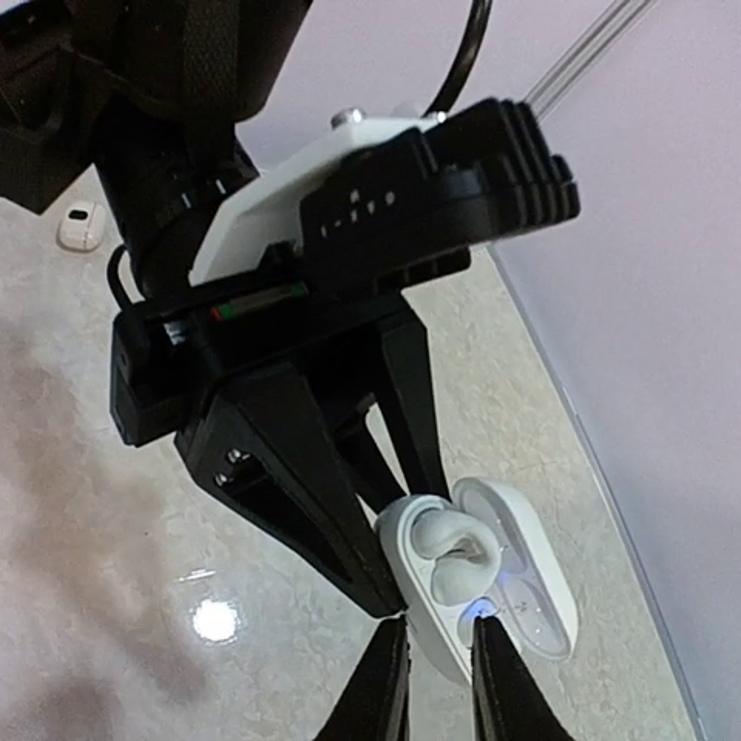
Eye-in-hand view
- Would the fingertips overshoot the charging case at (528,595) if the gripper advanced 87 millimeters?
[A] Yes
[B] No
- A
- is the charging case at (528,595) sitting to the right of the fingers?
[A] Yes
[B] No
- A
- Is the small white earbud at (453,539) more than 91 millimeters distant from the gripper fingertips along a straight line?
[A] No
[B] Yes
- A
